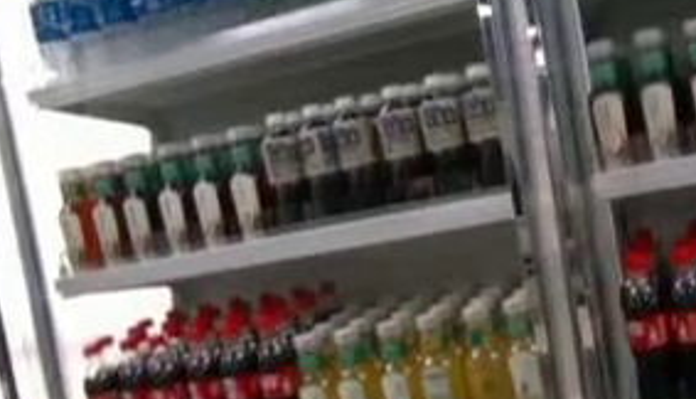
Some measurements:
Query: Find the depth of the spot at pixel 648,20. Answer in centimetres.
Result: around 139.7 centimetres
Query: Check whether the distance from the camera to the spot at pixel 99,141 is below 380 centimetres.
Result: yes
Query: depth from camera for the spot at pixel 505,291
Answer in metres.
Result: around 1.346 metres
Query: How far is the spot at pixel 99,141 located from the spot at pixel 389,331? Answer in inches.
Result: around 49.8 inches
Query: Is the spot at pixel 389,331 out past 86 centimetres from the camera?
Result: yes
